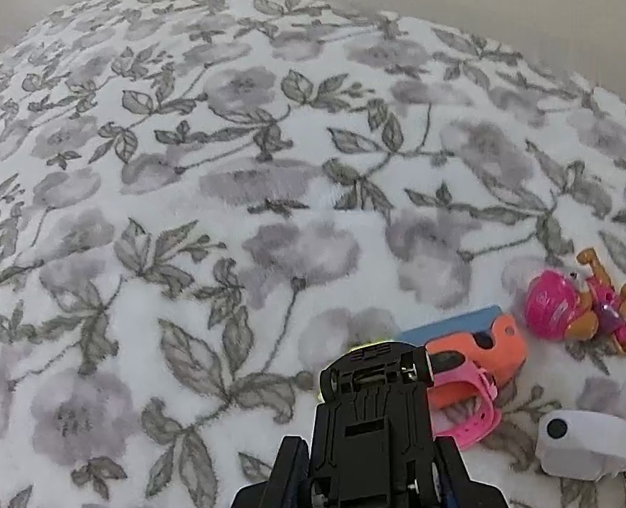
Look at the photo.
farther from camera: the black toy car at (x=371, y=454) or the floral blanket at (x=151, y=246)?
the floral blanket

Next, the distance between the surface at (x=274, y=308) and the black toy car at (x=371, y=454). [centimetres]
15.5 cm

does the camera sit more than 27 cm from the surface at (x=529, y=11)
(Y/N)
Y

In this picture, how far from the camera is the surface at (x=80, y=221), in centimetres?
29.3 cm

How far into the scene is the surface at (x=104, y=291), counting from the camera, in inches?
10.2 in

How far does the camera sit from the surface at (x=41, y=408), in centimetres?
22.0 cm

